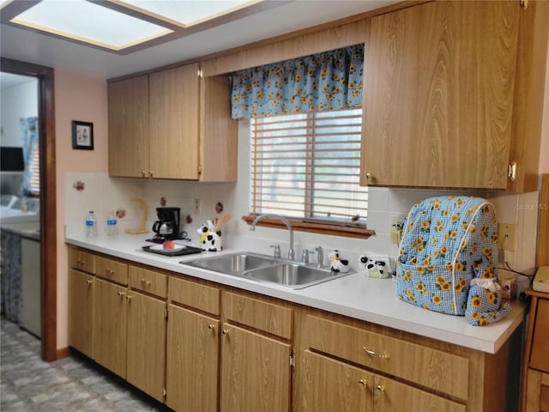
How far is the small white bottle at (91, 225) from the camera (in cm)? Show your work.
Opposite edges: (90, 210), (91, 237)
True size ~ 20.6 cm
Size in pixels = sqrt((91 - 90)**2 + (237 - 210)**2) = 27 px
Focal length ~ 420 px
Distance = focal length * true size / size in pixels = 420 * 20.6 / 27 = 320.4 cm
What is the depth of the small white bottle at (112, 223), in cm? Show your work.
Opposite edges: (112, 211), (112, 236)
True size ~ 19.5 cm
Size in pixels = 236 - 211 = 25 px
Distance = focal length * true size / size in pixels = 420 * 19.5 / 25 = 327.6 cm
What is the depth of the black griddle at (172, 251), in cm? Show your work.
Opposite edges: (142, 250), (202, 251)
True size ~ 36.7 cm
Size in pixels = sqrt((202 - 142)**2 + (251 - 250)**2) = 60 px
Distance = focal length * true size / size in pixels = 420 * 36.7 / 60 = 256.9 cm
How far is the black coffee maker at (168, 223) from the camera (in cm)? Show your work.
Opposite edges: (166, 206), (166, 240)
True size ~ 24.9 cm
Size in pixels = 240 - 206 = 34 px
Distance = focal length * true size / size in pixels = 420 * 24.9 / 34 = 307.6 cm
